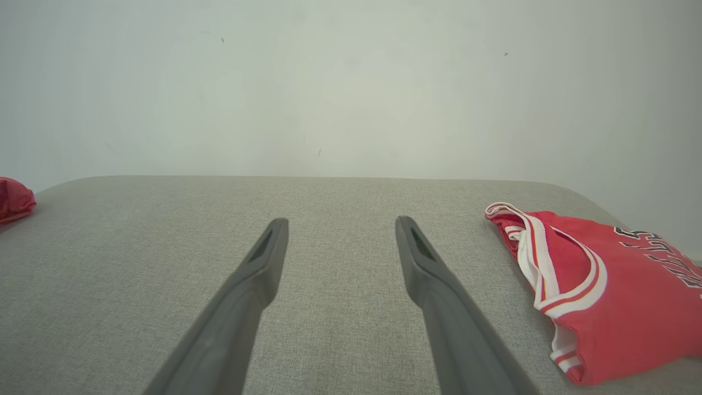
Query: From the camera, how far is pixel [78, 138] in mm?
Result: around 694 millimetres
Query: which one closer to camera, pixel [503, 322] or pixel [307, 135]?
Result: pixel [503, 322]
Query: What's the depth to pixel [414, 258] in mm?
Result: around 89 millimetres
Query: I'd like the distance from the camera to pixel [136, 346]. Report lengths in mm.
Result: around 209 millimetres
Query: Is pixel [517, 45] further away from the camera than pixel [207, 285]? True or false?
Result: true
